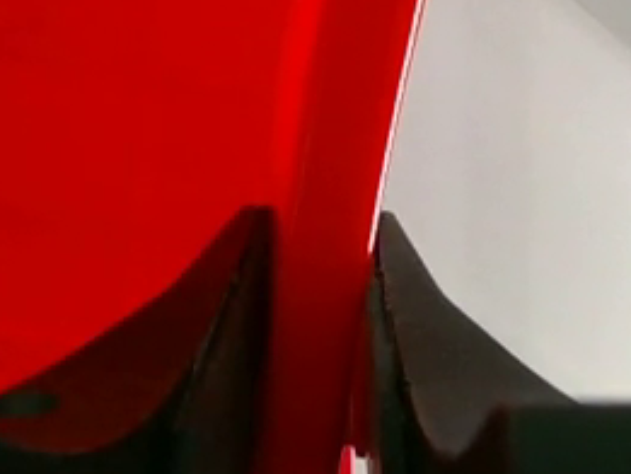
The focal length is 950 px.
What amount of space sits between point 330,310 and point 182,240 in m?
0.084

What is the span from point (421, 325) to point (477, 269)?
1.949ft

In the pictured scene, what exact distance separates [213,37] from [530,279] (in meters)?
0.559

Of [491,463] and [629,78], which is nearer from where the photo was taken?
[491,463]

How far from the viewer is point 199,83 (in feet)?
0.581

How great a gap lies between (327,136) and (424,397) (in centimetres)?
3.6

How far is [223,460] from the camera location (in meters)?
0.090

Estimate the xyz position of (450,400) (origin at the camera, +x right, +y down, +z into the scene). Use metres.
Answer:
(0.011, 0.013, 0.076)

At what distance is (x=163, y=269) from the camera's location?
0.631 ft

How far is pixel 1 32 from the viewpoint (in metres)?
0.175

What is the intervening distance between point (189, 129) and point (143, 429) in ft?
0.401

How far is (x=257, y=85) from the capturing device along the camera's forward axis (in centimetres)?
17.6

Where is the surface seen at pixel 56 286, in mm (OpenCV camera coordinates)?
(-51, 9, 192)

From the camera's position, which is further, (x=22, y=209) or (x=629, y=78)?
(x=629, y=78)

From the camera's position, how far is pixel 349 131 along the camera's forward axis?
10.2cm

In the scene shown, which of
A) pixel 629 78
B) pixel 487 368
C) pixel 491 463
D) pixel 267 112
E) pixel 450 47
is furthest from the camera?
pixel 629 78

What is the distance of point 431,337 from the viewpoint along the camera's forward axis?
0.303 ft

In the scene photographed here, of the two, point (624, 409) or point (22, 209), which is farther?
point (22, 209)

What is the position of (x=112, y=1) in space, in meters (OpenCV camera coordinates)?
(-0.037, -0.043, 0.172)

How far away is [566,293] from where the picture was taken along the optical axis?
713 mm

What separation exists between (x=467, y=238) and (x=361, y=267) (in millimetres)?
575

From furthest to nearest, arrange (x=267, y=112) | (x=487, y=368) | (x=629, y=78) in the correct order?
(x=629, y=78) > (x=267, y=112) > (x=487, y=368)

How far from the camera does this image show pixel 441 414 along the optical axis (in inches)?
2.82
